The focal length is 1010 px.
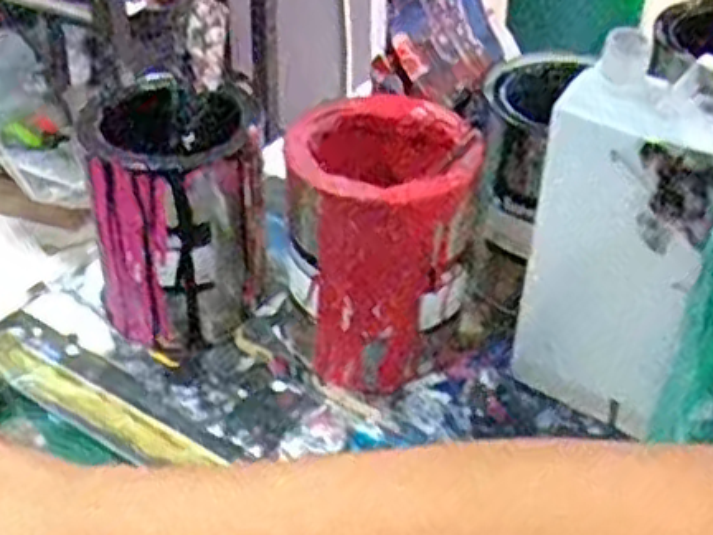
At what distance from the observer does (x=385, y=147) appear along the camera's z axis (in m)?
0.61

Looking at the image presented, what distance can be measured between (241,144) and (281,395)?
0.16 meters

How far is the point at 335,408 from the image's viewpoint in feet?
2.03

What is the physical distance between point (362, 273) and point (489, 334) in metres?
0.13

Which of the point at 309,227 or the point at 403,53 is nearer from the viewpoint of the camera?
the point at 309,227

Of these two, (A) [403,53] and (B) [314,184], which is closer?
(B) [314,184]

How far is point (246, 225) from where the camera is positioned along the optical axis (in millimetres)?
640

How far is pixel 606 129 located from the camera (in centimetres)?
49.1

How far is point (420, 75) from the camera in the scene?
0.65 metres

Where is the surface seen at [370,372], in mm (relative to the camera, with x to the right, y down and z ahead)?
(8, 62, 594)

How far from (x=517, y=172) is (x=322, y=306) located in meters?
0.15

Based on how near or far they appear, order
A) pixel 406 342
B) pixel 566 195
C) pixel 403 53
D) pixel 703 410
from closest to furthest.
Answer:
pixel 703 410 < pixel 566 195 < pixel 406 342 < pixel 403 53

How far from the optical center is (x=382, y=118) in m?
0.60

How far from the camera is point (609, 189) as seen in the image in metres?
0.51

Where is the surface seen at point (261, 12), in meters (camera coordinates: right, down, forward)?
(-0.193, -0.518, 2.058)

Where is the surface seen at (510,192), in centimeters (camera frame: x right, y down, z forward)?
(9.5, -4.6, 62.3)

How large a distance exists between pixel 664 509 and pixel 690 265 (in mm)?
223

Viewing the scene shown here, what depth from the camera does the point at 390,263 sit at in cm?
54.9

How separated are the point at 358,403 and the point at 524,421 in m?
0.10

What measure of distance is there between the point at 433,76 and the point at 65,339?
11.65 inches

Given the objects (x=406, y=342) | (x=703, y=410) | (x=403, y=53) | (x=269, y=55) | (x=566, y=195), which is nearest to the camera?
(x=703, y=410)

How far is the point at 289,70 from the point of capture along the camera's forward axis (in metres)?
2.20

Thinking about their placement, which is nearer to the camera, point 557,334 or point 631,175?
point 631,175
